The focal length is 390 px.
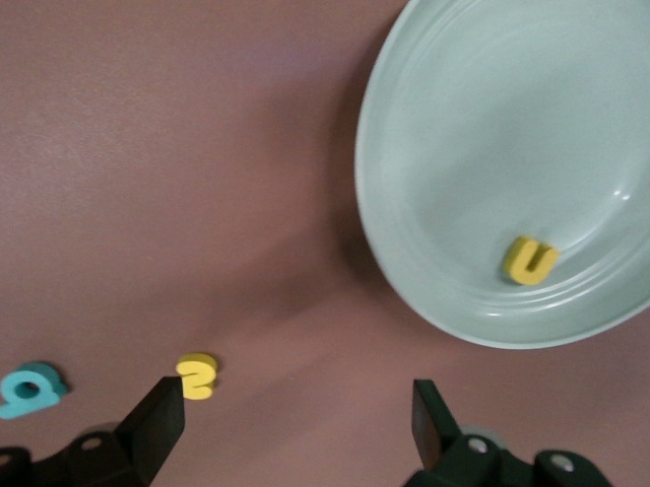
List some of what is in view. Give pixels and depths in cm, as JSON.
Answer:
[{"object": "green plate", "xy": [477, 152], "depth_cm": 19.2}]

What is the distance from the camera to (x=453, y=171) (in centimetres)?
19.3

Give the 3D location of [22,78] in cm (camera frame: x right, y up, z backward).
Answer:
(-12.7, 6.9, -16.2)

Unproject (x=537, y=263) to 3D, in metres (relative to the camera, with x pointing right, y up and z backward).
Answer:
(0.113, -0.010, -0.210)

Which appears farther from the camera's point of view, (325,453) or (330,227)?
(325,453)

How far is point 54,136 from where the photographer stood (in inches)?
6.71

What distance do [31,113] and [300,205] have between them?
122 millimetres

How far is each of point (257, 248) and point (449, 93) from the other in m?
0.12

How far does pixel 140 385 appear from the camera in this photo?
0.21m

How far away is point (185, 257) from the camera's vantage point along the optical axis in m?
0.20

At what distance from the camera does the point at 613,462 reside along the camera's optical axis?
0.28 metres

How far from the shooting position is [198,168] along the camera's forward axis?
182 millimetres

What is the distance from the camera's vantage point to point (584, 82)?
18.7cm

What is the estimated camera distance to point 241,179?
7.30 inches

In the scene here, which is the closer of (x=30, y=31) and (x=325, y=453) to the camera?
(x=30, y=31)

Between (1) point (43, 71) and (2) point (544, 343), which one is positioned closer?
(1) point (43, 71)

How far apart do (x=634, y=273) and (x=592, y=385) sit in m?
0.09

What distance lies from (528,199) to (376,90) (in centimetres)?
10.3
